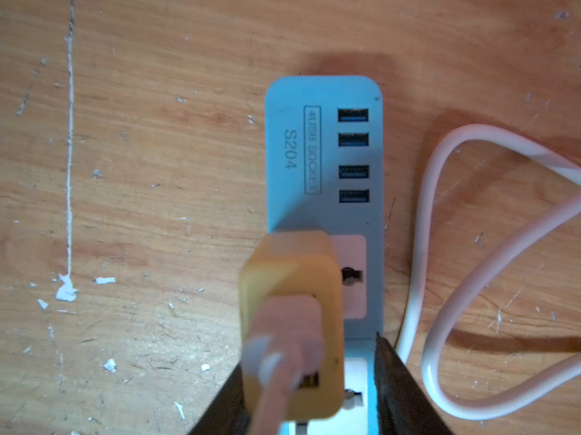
how far left right up down to get on the blue power strip at (322, 112)
Report lengths in inches. Format: JSON Count right and down as positive.
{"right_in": 0.0, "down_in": -2.9}
How much further along its pointing direction must the tool tip go to reach the level of the blue power strip at (322, 112) (inches)? Format: JSON
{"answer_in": 1.9}
